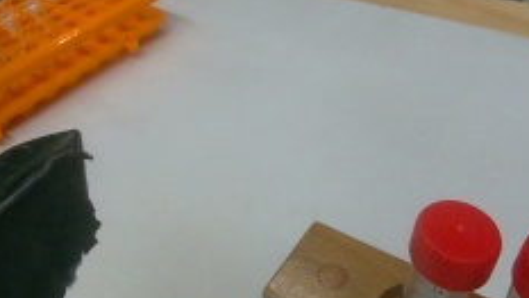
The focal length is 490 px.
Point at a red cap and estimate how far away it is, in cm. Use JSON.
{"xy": [455, 239], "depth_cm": 11.7}
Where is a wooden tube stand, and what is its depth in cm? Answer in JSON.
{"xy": [332, 290], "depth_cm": 16.1}
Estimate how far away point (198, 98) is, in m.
0.390
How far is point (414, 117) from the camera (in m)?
0.346
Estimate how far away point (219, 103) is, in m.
0.382
